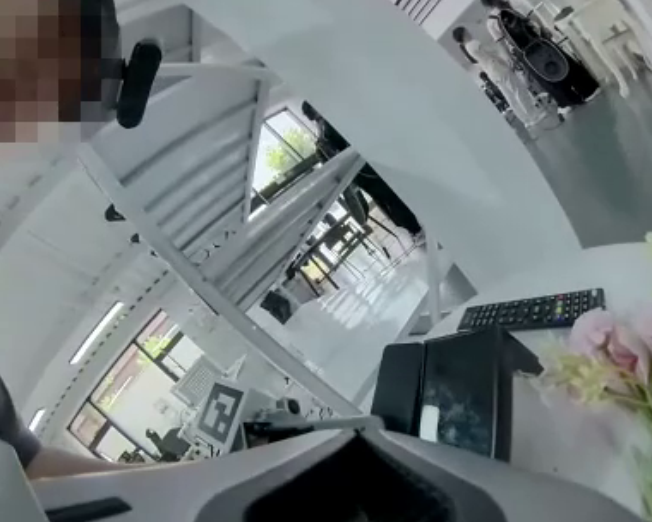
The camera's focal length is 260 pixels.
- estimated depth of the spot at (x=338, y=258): 381 cm.
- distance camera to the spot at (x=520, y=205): 43 cm.
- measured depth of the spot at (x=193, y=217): 123 cm.
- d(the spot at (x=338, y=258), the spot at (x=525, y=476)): 377 cm.
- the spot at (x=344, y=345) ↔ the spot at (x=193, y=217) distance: 96 cm.
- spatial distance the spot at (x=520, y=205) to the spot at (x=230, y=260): 59 cm.
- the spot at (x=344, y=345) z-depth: 82 cm.
